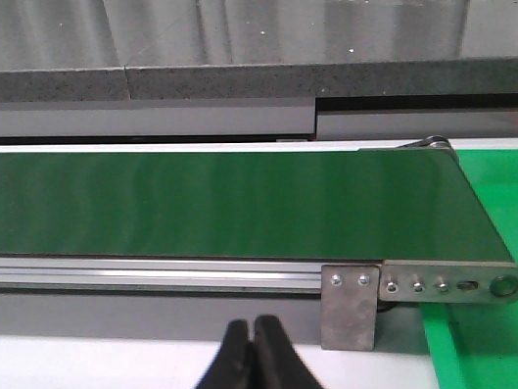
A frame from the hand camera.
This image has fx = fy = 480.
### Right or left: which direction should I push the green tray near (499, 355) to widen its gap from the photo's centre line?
Right

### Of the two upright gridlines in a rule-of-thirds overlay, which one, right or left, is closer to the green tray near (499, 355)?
Right

